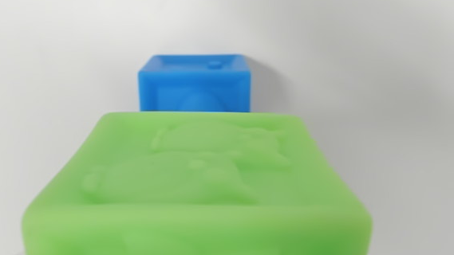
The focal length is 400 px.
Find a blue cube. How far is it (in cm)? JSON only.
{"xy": [176, 83], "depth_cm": 19.3}
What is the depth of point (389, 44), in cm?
23.7
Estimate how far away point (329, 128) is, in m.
0.252
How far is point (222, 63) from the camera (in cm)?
22.3
